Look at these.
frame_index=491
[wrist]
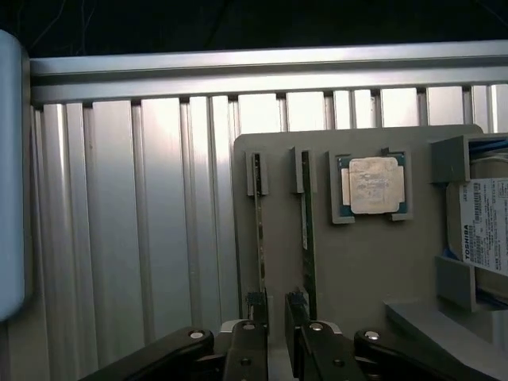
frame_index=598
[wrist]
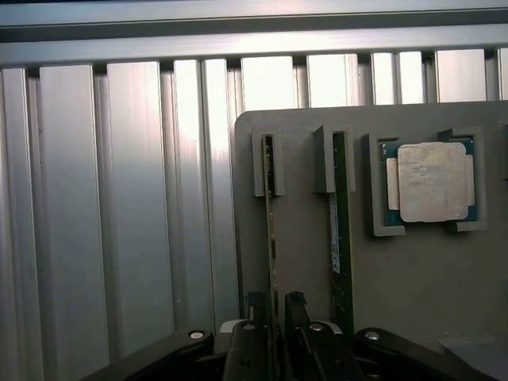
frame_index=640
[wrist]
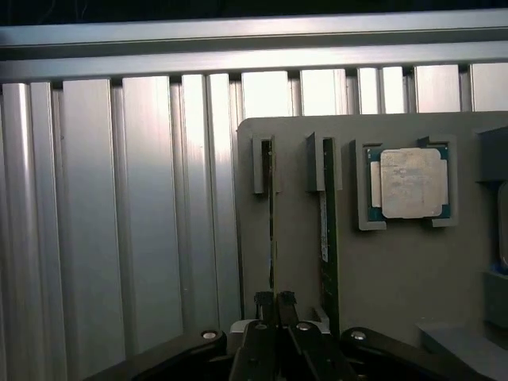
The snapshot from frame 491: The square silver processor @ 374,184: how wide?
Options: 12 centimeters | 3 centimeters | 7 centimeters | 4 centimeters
4 centimeters
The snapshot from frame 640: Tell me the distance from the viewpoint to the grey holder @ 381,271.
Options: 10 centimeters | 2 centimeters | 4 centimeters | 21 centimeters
21 centimeters
